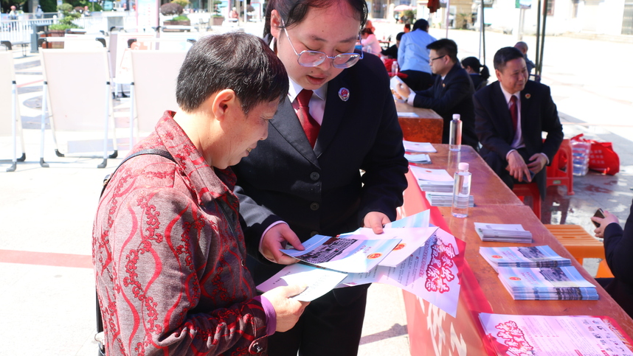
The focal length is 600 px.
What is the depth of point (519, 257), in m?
2.115
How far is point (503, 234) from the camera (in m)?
2.324
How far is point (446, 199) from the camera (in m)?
2.885
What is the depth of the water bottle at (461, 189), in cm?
262.7
